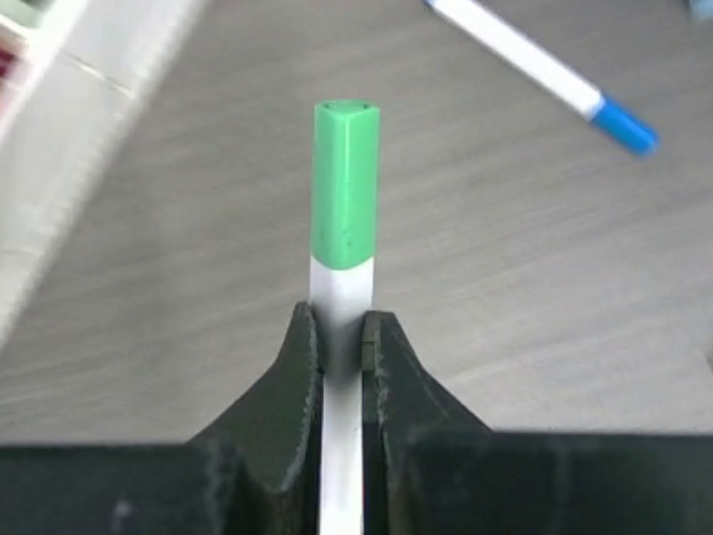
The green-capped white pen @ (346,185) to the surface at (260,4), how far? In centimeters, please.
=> 22.5
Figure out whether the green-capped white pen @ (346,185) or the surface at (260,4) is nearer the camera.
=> green-capped white pen @ (346,185)
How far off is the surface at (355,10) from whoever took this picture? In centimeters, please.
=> 31.7
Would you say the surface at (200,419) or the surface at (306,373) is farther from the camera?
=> surface at (200,419)
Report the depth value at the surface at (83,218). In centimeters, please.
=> 32.6
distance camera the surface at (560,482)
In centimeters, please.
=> 3.4
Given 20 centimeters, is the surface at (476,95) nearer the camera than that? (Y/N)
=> N
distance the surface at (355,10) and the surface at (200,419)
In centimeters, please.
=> 19.6
